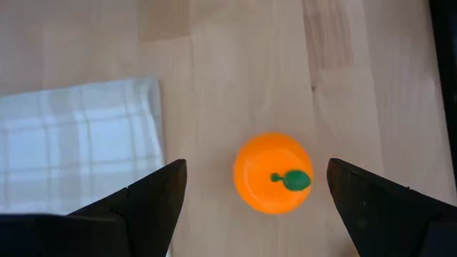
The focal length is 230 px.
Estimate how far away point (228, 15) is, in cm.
19.0
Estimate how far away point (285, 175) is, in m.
0.129
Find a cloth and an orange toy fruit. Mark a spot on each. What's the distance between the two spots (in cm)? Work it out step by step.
Cloth: at (81, 130), depth ≈ 18.9 cm
Orange toy fruit: at (272, 168), depth ≈ 13.4 cm
Offset in the image plane ≈ 14.9 cm
Depth offset = 18.9 − 13.4 = 5.5 cm
Total distance = √(offset in the image plane² + depth offset²) = √(14.9² + 5.5²) = 15.9 cm
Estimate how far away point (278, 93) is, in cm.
18.1
